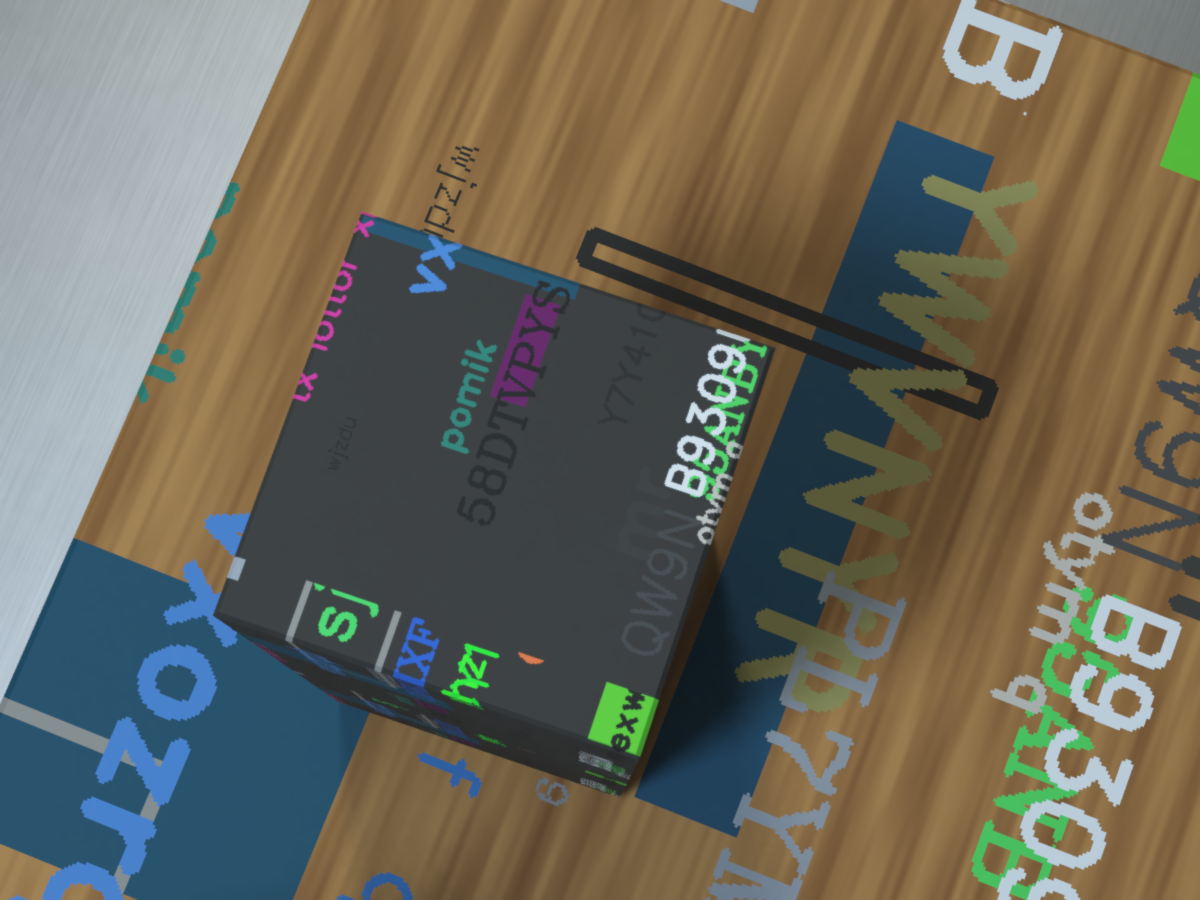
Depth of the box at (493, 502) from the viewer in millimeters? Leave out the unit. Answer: 371
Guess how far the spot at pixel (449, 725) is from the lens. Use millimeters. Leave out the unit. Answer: 475
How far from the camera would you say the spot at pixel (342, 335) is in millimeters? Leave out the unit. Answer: 376
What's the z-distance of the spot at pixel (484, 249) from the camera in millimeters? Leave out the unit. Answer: 578
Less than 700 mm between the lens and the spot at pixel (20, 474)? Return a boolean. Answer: false
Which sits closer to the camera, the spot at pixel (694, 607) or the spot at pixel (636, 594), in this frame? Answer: spot at pixel (636, 594)
